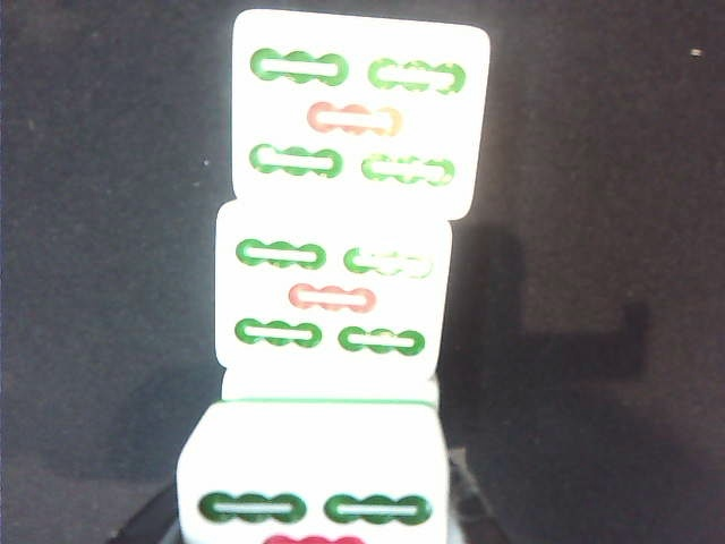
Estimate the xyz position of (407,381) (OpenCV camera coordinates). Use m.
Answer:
(0.007, 0.022, 0.103)

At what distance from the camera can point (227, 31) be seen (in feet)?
0.357

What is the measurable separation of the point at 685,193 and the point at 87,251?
136mm

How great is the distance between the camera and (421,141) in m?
0.093

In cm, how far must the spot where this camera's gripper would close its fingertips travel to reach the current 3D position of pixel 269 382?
2.1

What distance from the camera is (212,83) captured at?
111 millimetres

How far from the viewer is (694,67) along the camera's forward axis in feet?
0.360

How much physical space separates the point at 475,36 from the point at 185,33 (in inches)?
2.42

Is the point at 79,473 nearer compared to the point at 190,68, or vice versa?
the point at 190,68

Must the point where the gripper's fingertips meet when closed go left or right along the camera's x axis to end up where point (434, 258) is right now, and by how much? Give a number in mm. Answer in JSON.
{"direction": "right", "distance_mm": 21}

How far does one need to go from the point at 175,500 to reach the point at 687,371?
0.382 feet

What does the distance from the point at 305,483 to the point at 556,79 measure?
0.094 m

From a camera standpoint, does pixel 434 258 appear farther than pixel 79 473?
No

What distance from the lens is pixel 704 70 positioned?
0.110 m

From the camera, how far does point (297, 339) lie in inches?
3.98

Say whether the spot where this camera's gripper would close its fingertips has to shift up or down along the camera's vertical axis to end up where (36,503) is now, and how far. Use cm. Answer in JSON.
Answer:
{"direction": "down", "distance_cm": 2.3}

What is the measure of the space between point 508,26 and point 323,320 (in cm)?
7.2

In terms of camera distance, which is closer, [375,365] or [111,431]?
[375,365]

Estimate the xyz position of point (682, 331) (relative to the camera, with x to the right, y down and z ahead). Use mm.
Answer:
(74, 14, 123)

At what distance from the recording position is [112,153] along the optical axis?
0.376 feet

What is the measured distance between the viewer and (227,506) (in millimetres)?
85

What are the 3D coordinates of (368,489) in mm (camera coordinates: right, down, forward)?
(-1, 35, 84)

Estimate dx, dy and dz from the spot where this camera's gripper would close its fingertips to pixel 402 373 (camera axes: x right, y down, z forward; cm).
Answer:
(1.5, -1.8, 0.8)

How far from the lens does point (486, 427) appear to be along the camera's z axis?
0.128m

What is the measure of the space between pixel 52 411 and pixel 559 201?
0.132 metres
